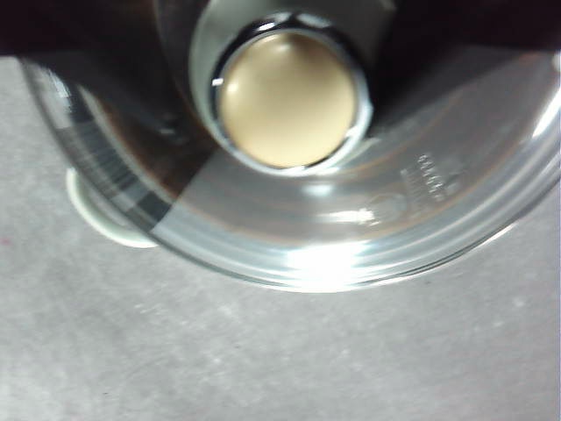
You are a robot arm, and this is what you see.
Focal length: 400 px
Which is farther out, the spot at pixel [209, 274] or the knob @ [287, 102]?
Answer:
Ranking the spot at pixel [209, 274] and the knob @ [287, 102] by depth, the farther comes out as the spot at pixel [209, 274].
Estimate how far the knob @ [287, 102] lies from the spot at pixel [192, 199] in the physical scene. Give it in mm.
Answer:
Measured point to point, the spot at pixel [192, 199] and the knob @ [287, 102] are 119 millimetres apart.
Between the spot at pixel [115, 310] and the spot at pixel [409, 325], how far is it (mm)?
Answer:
In the real scene, the spot at pixel [409, 325] and the spot at pixel [115, 310] are separated by 322 millimetres, point to point.
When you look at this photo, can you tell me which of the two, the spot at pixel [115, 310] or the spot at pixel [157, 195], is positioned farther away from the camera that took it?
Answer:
Out of the spot at pixel [115, 310] and the spot at pixel [157, 195], the one further from the camera is the spot at pixel [115, 310].
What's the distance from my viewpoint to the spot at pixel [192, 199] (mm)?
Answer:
Relative to the camera, the spot at pixel [192, 199] sits at a depth of 217 millimetres.
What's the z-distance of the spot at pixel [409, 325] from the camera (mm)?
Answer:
Looking through the camera, the spot at pixel [409, 325] is about 414 millimetres away.
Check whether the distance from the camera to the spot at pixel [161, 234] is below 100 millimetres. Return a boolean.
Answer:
false
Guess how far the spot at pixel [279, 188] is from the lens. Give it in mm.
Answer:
By my estimate, the spot at pixel [279, 188] is 220 millimetres from the camera.
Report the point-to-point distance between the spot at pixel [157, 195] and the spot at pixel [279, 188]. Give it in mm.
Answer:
The distance of the spot at pixel [157, 195] from the spot at pixel [279, 188] is about 66 millimetres.
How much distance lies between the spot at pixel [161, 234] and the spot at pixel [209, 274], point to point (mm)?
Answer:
From the spot at pixel [161, 234] to the spot at pixel [209, 274] it is 200 millimetres.
